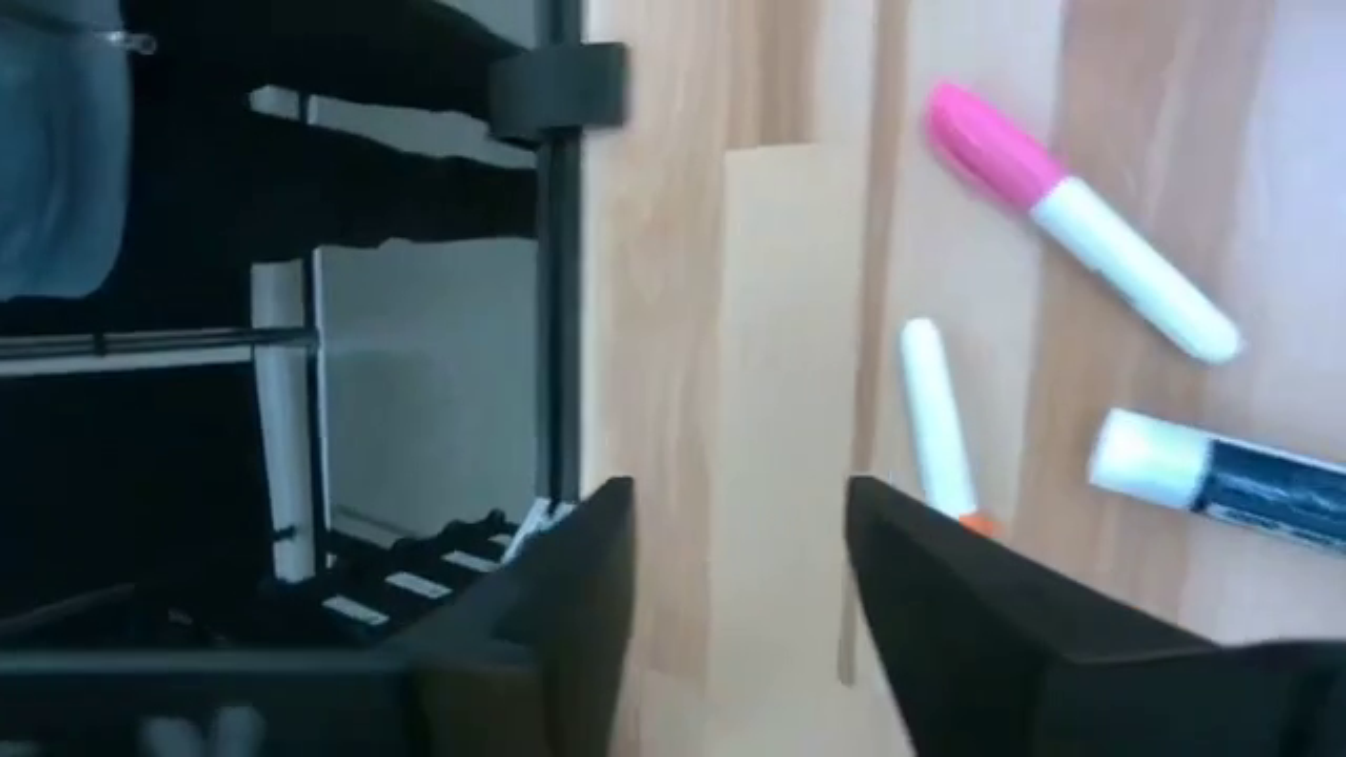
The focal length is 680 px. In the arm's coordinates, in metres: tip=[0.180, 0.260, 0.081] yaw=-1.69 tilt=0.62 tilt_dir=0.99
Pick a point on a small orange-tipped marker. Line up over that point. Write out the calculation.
Small orange-tipped marker: at (939, 421)
Where the gripper would land: (892, 422)
Gap right in the image ≈ 0.012 m
Gap up in the image ≈ 0.002 m
Image right, in the arm's axes = (cos(yaw), sin(yaw)) = (cos(-1.69), sin(-1.69)) = (-0.119, -0.993)
Image up, in the arm's axes = (-sin(yaw), cos(yaw)) = (0.993, -0.119)
Move = gap right × image right + gap up × image up = 0.012 × (-0.119, -0.993) + 0.002 × (0.993, -0.119) = (0.001, -0.012) m
Target = tip + move = (0.180, 0.260) + (0.001, -0.012) = (0.181, 0.248) m
Length of the move = √(0.001² + (-0.012)²) = 0.012 m
Lined up to begin with (within 0.02 m)? 0.012 < 0.02, so yes
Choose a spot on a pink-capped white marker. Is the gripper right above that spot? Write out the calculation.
Pink-capped white marker: at (1084, 221)
Where the gripper would land: (892, 422)
Gap right in the image ≈ 0.042 m
Gap up in the image ≈ 0.050 m
Image right, in the arm's axes = (cos(yaw), sin(yaw)) = (cos(-1.69), sin(-1.69)) = (-0.119, -0.993)
Image up, in the arm's axes = (-sin(yaw), cos(yaw)) = (0.993, -0.119)
Move = gap right × image right + gap up × image up = 0.042 × (-0.119, -0.993) + 0.050 × (0.993, -0.119) = (0.045, -0.048) m
Target = tip + move = (0.180, 0.260) + (0.045, -0.048) = (0.225, 0.212) m
Length of the move = √(0.045² + (-0.048)²) = 0.066 m
Lined up (within 0.02 m)? 0.066 ≥ 0.02, so no
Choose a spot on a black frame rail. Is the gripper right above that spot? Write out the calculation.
Black frame rail: at (560, 316)
Where the gripper would land: (892, 422)
Gap right in the image ≈ -0.116 m
Gap up in the image ≈ 0.028 m
Image right, in the arm's axes = (cos(yaw), sin(yaw)) = (cos(-1.69), sin(-1.69)) = (-0.119, -0.993)
Image up, in the arm's axes = (-sin(yaw), cos(yaw)) = (0.993, -0.119)
Move = gap right × image right + gap up × image up = -0.116 × (-0.119, -0.993) + 0.028 × (0.993, -0.119) = (0.042, 0.112) m
Target = tip + move = (0.180, 0.260) + (0.042, 0.112) = (0.222, 0.372) m
Length of the move = √(0.042² + 0.112²) = 0.120 m
Lined up (within 0.02 m)? 0.120 ≥ 0.02, so no
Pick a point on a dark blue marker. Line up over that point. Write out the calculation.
Dark blue marker: at (1233, 482)
Where the gripper would land: (892, 422)
Gap right in the image ≈ 0.072 m
Gap up in the image ≈ -0.003 m
Image right, in the arm's axes = (cos(yaw), sin(yaw)) = (cos(-1.69), sin(-1.69)) = (-0.119, -0.993)
Image up, in the arm's axes = (-sin(yaw), cos(yaw)) = (0.993, -0.119)
Move = gap right × image right + gap up × image up = 0.072 × (-0.119, -0.993) + (-0.003) × (0.993, -0.119) = (-0.012, -0.071) m
Target = tip + move = (0.180, 0.260) + (-0.012, -0.071) = (0.168, 0.189) m
Length of the move = √((-0.012)² + (-0.071)²) = 0.072 m
Lined up to begin with (within 0.02 m)? 0.072 ≥ 0.02, so no
